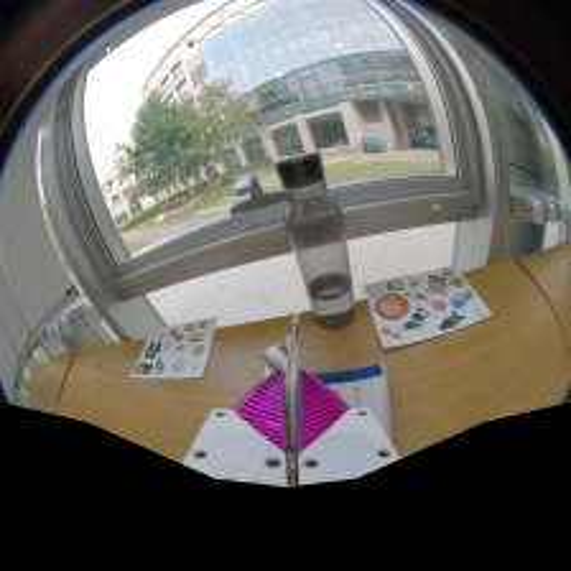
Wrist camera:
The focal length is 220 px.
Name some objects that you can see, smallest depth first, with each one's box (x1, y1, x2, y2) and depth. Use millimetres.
blue and white packet: [311, 365, 393, 438], 234 mm
clear water bottle: [275, 153, 354, 329], 242 mm
white sticker sheet: [365, 268, 492, 349], 314 mm
white sticker sheet: [133, 316, 217, 380], 397 mm

